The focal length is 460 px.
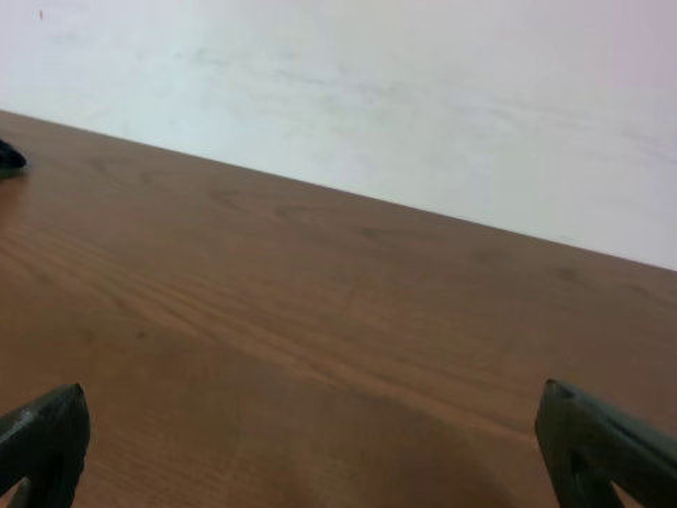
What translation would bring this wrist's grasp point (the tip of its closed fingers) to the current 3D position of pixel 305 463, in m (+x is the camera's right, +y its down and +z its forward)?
(-0.014, 0.091, 0.179)

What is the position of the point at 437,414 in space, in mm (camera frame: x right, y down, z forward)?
(68, 111, 323)

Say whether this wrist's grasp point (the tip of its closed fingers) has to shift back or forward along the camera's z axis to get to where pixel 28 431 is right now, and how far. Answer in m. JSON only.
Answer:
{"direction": "back", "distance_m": 0.022}

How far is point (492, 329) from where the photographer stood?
416 mm

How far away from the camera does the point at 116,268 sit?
1.347 ft

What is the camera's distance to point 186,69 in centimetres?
62.3

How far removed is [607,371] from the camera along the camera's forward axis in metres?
0.39

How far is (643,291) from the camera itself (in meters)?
0.51

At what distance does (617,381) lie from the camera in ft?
1.25

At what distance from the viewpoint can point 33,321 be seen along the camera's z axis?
338 millimetres

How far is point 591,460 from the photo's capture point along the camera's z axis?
81mm

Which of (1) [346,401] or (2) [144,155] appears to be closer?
(1) [346,401]

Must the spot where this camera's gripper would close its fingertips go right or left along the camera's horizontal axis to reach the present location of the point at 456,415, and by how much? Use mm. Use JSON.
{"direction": "right", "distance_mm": 88}

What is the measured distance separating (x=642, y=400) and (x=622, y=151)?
28.7 centimetres

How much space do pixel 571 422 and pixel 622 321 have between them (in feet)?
1.44

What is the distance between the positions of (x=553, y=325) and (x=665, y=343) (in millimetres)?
100

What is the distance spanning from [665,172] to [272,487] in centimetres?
52.4

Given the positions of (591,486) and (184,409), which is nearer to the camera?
(591,486)

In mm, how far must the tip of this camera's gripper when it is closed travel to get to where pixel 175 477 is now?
202

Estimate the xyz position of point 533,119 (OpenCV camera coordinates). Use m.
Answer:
(0.221, -0.154, 0.533)

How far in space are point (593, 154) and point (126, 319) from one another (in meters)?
0.52

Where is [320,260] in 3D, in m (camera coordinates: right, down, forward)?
(-0.019, 0.006, 0.474)

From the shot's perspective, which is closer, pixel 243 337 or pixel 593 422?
pixel 593 422

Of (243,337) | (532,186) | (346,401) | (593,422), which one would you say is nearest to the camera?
(593,422)

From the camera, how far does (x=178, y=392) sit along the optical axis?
0.30 metres

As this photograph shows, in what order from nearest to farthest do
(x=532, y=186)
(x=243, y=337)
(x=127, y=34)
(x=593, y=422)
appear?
(x=593, y=422) → (x=243, y=337) → (x=532, y=186) → (x=127, y=34)

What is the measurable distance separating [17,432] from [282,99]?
0.58 metres
